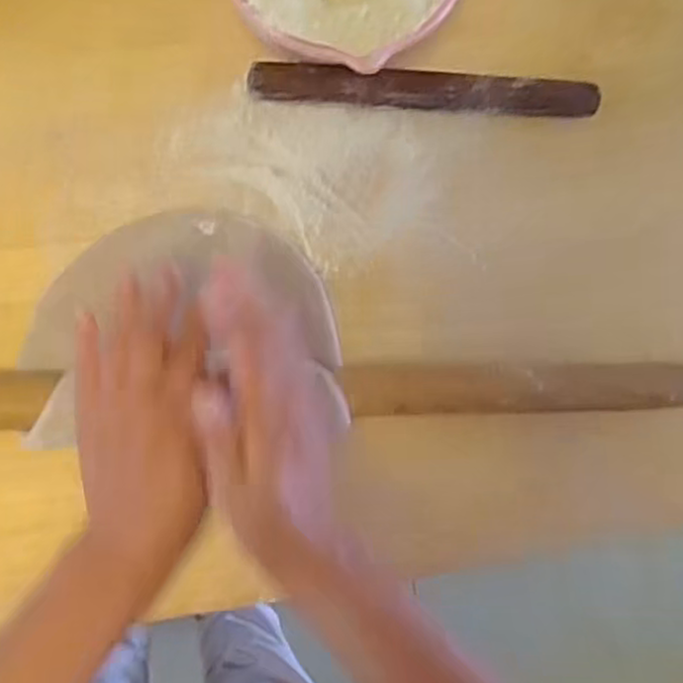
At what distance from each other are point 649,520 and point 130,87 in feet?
1.66

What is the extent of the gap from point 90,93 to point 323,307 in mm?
214

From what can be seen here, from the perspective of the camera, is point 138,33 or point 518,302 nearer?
point 138,33

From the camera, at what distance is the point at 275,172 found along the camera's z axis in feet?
1.66

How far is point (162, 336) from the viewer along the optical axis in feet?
1.24

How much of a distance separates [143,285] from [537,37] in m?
0.35

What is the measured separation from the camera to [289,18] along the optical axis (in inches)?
16.87

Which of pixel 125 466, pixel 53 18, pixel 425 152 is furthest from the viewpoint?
pixel 425 152

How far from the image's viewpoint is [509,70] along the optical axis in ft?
1.78

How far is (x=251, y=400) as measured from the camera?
36.2 cm

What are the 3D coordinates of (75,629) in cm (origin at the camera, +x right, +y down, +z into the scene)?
(-13.5, 14.4, 35.9)

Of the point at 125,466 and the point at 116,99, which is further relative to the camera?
the point at 116,99

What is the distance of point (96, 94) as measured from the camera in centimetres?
47.3

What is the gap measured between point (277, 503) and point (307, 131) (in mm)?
272

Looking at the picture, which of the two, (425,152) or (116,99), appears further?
(425,152)

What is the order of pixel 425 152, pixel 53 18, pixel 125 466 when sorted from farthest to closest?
pixel 425 152 → pixel 53 18 → pixel 125 466

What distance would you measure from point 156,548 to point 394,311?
0.814 ft

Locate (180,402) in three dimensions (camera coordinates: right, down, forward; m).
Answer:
(-0.083, 0.031, 0.367)

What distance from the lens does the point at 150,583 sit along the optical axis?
373 millimetres

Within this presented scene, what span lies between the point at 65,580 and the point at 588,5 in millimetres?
531

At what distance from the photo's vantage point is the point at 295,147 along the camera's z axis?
0.51 meters

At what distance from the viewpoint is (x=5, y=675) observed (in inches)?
13.76

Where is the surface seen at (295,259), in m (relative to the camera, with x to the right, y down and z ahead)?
(-0.034, -0.057, 0.500)
